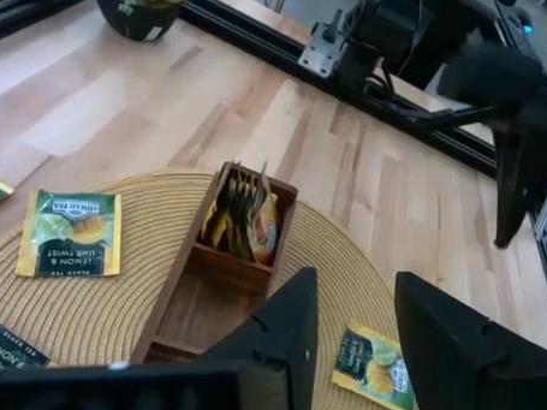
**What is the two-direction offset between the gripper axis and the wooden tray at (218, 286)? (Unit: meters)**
left by 0.101 meters / down by 0.109 meters

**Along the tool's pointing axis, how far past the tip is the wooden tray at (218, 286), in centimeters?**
18.9 centimeters

